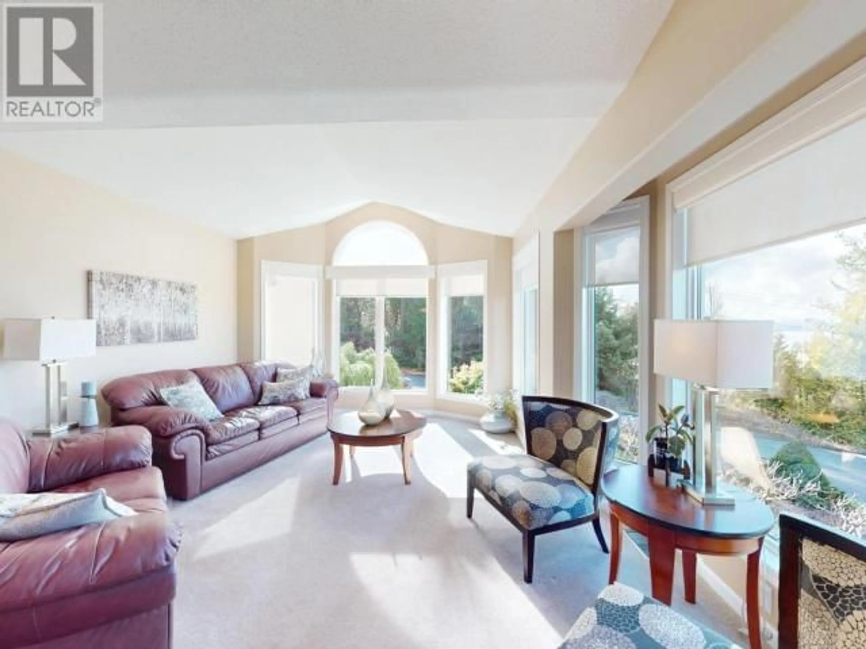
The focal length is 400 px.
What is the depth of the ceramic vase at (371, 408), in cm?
374.4
